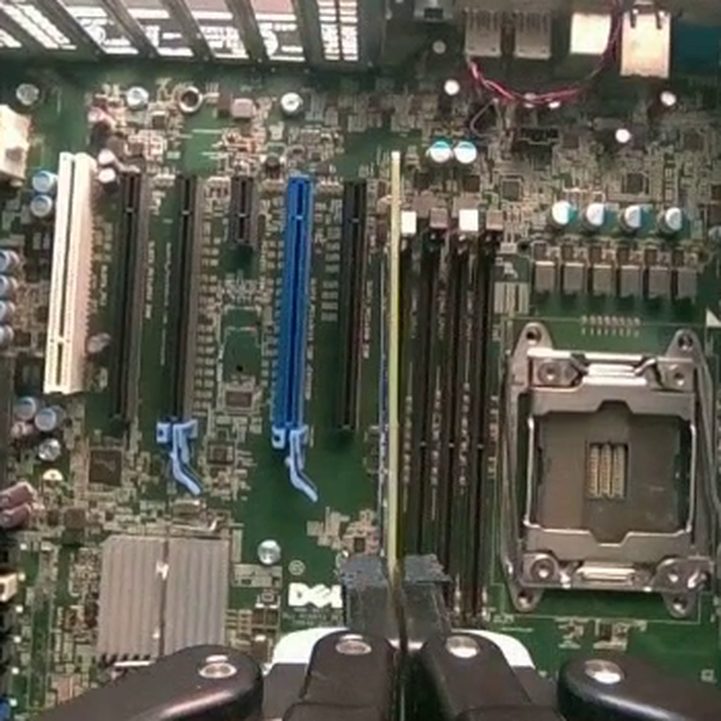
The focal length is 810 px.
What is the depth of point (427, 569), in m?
0.130
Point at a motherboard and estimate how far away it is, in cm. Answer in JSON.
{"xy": [320, 322], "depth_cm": 30.0}
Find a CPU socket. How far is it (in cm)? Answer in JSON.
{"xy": [608, 445], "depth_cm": 29.4}
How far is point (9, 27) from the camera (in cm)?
27.6
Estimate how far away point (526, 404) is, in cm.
29.4
